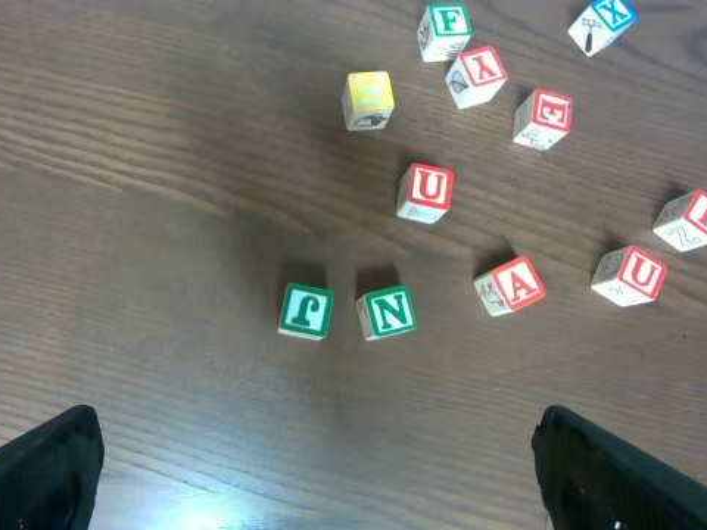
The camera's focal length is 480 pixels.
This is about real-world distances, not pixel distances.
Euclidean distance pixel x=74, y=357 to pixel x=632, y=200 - 43.2 centimeters
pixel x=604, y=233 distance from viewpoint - 38.9 centimeters
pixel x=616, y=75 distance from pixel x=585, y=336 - 23.0 centimeters
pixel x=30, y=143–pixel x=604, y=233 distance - 43.7 centimeters
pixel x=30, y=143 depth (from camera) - 32.6 centimeters
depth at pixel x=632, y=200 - 40.0 centimeters
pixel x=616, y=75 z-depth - 42.8 centimeters
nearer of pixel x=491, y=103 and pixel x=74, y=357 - pixel x=74, y=357
